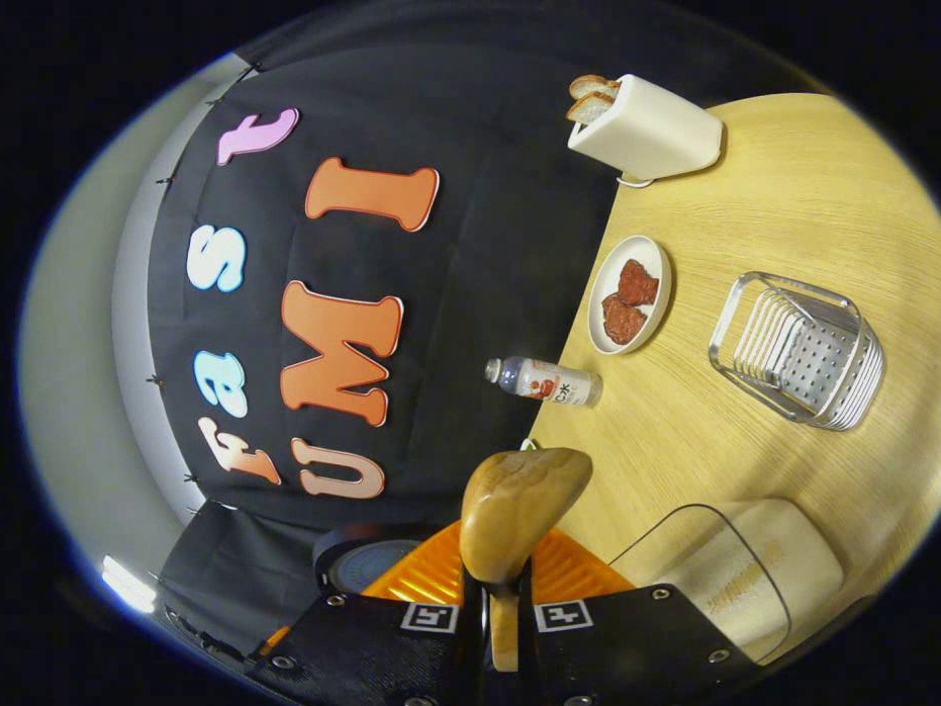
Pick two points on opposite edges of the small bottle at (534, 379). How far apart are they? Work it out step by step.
True span ~ 18.8 cm
Opposite edges: (485, 368), (599, 394)
Span in pixels = sqrt((599 - 485)**2 + (394 - 368)**2) = 117 px
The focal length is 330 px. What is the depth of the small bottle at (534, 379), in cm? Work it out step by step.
Distance from the camera = focal length * true span / span in pixels = 330 * 18.8 / 117 = 53.0 cm
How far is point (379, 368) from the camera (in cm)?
73.8
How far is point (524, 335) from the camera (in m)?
0.739
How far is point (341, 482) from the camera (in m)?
0.869
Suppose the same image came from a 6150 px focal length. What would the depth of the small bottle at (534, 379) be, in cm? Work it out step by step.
Distance from the camera = focal length * true span / span in pixels = 6150 * 18.8 / 117 = 988.2 cm
